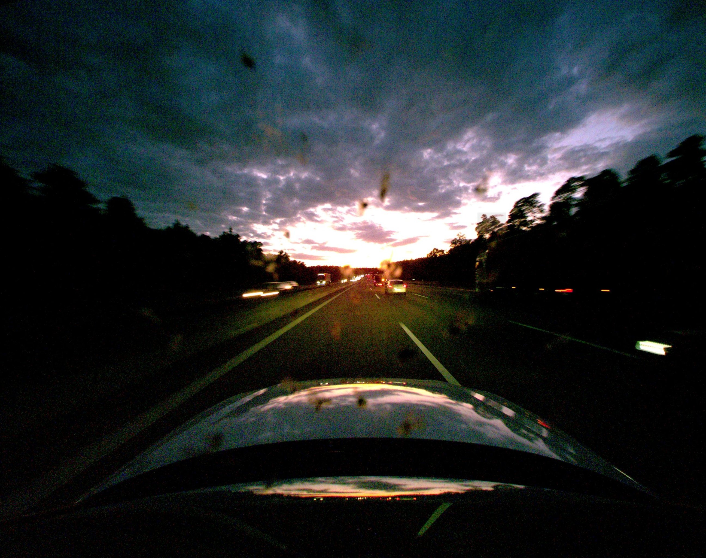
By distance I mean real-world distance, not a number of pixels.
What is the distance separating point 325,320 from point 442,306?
7092 millimetres

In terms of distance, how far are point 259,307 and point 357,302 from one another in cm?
856

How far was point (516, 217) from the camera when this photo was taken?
66769 millimetres

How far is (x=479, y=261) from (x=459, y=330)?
595 inches

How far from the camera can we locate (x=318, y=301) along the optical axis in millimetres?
18302

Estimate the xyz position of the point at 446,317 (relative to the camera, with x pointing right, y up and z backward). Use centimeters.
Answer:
(344, -151, -1025)

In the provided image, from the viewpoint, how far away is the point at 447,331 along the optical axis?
7.38 m

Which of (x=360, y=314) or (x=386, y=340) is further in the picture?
(x=360, y=314)

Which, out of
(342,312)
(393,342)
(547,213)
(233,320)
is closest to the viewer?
(393,342)

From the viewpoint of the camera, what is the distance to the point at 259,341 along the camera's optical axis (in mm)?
6566

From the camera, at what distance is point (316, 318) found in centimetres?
1041

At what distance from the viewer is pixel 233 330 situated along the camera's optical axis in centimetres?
714

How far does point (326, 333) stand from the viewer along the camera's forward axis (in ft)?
24.9

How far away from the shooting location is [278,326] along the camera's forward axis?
8.66 meters

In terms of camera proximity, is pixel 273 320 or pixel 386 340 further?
pixel 273 320

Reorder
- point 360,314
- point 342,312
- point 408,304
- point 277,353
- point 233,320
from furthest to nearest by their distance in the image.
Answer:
1. point 408,304
2. point 342,312
3. point 360,314
4. point 233,320
5. point 277,353

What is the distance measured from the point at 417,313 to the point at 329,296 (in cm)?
1317

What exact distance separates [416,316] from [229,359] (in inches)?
285

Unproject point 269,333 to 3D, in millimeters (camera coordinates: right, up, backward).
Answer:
(-2510, -1576, -7491)

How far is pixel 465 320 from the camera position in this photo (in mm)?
9394

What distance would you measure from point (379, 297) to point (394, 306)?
20.5ft

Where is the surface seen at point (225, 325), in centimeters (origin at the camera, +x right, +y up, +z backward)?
(-350, -125, -698)
